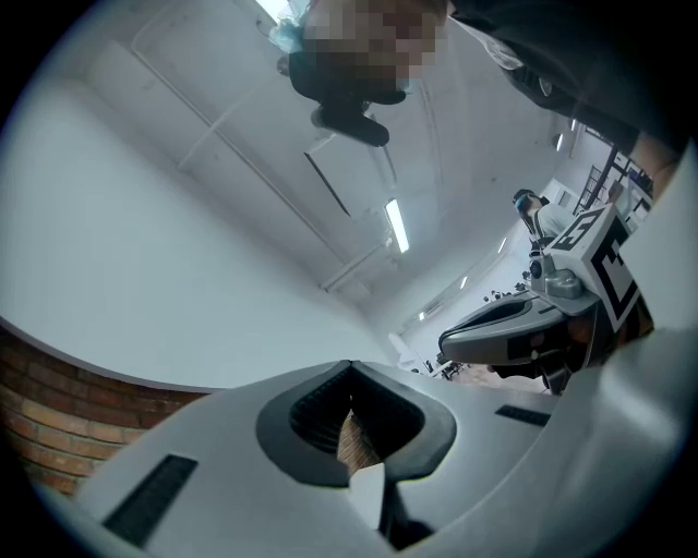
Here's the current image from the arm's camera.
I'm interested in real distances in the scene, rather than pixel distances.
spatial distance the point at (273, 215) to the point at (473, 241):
419 centimeters
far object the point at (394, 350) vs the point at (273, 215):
the point at (394, 350)
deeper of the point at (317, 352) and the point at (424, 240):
the point at (424, 240)
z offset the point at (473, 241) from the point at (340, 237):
87 centimeters
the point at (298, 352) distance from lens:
105 centimeters
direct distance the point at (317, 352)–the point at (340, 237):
176 centimeters
